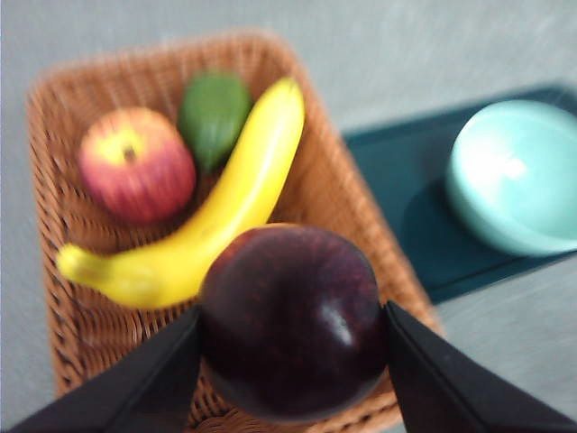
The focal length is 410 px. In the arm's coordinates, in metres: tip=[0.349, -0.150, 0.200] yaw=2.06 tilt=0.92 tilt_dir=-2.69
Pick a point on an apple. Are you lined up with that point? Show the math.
Apple: at (135, 161)
Going straight down, the gripper lands at: (298, 315)
Error right in the picture ≈ -0.095 m
Error up in the picture ≈ 0.123 m
Picture right, in the arm's axes = (cos(yaw), sin(yaw)) = (cos(2.06), sin(2.06)) = (-0.470, 0.883)
Picture up, in the arm's axes = (-sin(yaw), cos(yaw)) = (-0.883, -0.470)
Move = error right × picture right + error up × picture up = -0.095 × (-0.470, 0.883) + 0.123 × (-0.883, -0.470) = (-0.064, -0.142) m
New position = tip + move = (0.349, -0.150) + (-0.064, -0.142) = (0.285, -0.292) m
Distance to move = √((-0.064)² + (-0.142)²) = 0.156 m
Lined up (within 0.02 m)? 0.156 ≥ 0.02, so no
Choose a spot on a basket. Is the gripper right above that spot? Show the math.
Basket: at (93, 333)
Going straight down, the gripper lands at: (298, 315)
Error right in the picture ≈ -0.108 m
Error up in the picture ≈ 0.026 m (as if seen from straight overhead; perspective puts the point's pixel below the landing spot)
Picture right, in the arm's axes = (cos(yaw), sin(yaw)) = (cos(2.06), sin(2.06)) = (-0.470, 0.883)
Picture up, in the arm's axes = (-sin(yaw), cos(yaw)) = (-0.883, -0.470)
Move = error right × picture right + error up × picture up = -0.108 × (-0.470, 0.883) + 0.026 × (-0.883, -0.470) = (0.028, -0.108) m
New position = tip + move = (0.349, -0.150) + (0.028, -0.108) = (0.377, -0.258) m
Distance to move = √(0.028² + (-0.108)²) = 0.112 m
Lined up (within 0.02 m)? 0.112 ≥ 0.02, so no
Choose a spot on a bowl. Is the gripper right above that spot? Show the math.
Bowl: at (511, 171)
Going straight down, the gripper lands at: (298, 315)
Error right in the picture ≈ 0.195 m
Error up in the picture ≈ 0.184 m
Picture right, in the arm's axes = (cos(yaw), sin(yaw)) = (cos(2.06), sin(2.06)) = (-0.470, 0.883)
Picture up, in the arm's axes = (-sin(yaw), cos(yaw)) = (-0.883, -0.470)
Move = error right × picture right + error up × picture up = 0.195 × (-0.470, 0.883) + 0.184 × (-0.883, -0.470) = (-0.254, 0.086) m
New position = tip + move = (0.349, -0.150) + (-0.254, 0.086) = (0.095, -0.064) m
Distance to move = √((-0.254)² + 0.086²) = 0.268 m
Lined up (within 0.02 m)? 0.268 ≥ 0.02, so no
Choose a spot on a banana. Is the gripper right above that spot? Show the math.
Banana: at (160, 274)
Going straight down, the gripper lands at: (298, 315)
Error right in the picture ≈ -0.073 m
Error up in the picture ≈ 0.056 m
Picture right, in the arm's axes = (cos(yaw), sin(yaw)) = (cos(2.06), sin(2.06)) = (-0.470, 0.883)
Picture up, in the arm's axes = (-sin(yaw), cos(yaw)) = (-0.883, -0.470)
Move = error right × picture right + error up × picture up = -0.073 × (-0.470, 0.883) + 0.056 × (-0.883, -0.470) = (-0.015, -0.091) m
New position = tip + move = (0.349, -0.150) + (-0.015, -0.091) = (0.334, -0.241) m
Distance to move = √((-0.015)² + (-0.091)²) = 0.092 m
Lined up (within 0.02 m)? 0.092 ≥ 0.02, so no
